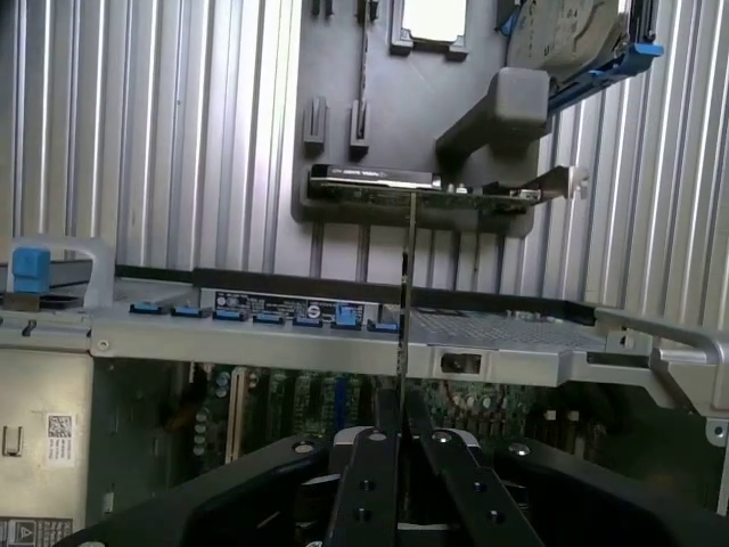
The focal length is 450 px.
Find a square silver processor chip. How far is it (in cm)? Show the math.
Position in the image: (431, 19)
Edges: (402, 21), (465, 21)
Size in pixels = 465 - 402 = 63 px
Actual size ~ 5.1 cm
Distance = focal length * actual size / size in pixels = 450 * 5.1 / 63 = 36.4 cm
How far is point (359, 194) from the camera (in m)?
0.324
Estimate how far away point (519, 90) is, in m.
0.239
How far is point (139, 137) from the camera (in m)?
0.359
